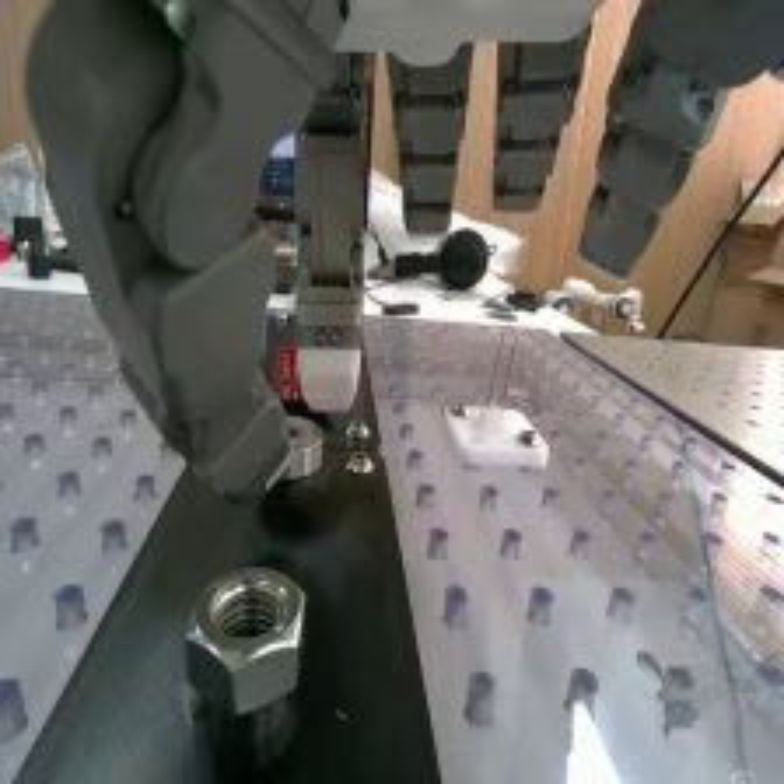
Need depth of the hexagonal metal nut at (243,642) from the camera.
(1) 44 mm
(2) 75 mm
(2) 75 mm
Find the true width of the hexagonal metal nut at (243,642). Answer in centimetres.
1.8 cm
